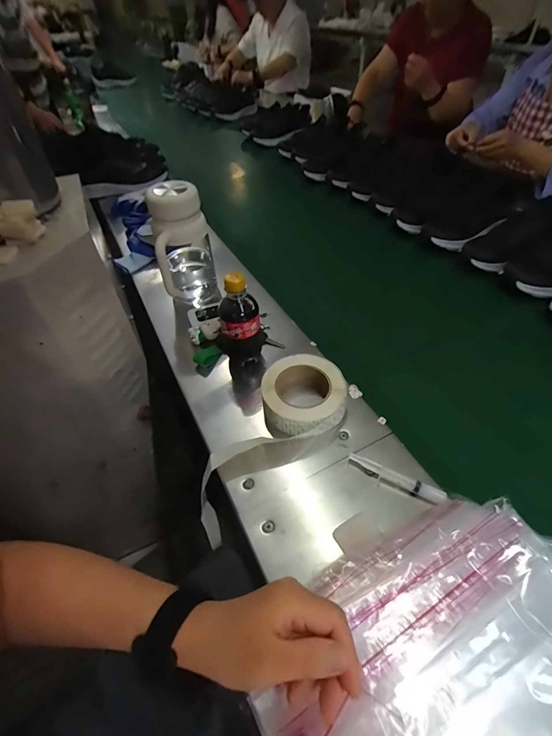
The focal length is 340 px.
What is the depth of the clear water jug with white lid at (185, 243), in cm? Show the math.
Opposite edges: (171, 180), (195, 308)
Real span ≈ 25.0 cm
Span in the image = √((195 − 171)² + (308 − 180)²) = 130 px
Distance from the camera = focal length × real span / span in the image = 340 × 25.0 / 130 = 65.4 cm
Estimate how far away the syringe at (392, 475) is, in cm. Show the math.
Opposite edges: (348, 459), (446, 501)
Real span ≈ 13.5 cm
Span in the image = √((446 − 348)² + (501 − 459)²) = 107 px
Distance from the camera = focal length × real span / span in the image = 340 × 13.5 / 107 = 42.9 cm
